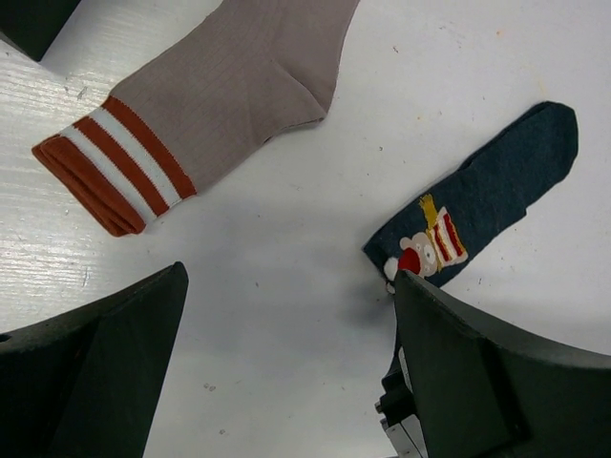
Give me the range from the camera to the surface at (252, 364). approx. 28.5 centimeters
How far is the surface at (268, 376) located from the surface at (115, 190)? approx. 17.6 centimeters
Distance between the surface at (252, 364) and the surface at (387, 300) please approx. 12.4 centimeters
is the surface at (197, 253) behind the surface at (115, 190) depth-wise yes
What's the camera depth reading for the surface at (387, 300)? approx. 32.1 centimeters
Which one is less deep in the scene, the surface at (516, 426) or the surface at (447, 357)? the surface at (516, 426)
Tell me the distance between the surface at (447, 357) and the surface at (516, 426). approx. 3.0 centimeters
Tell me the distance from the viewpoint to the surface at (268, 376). approx. 29.2 centimeters
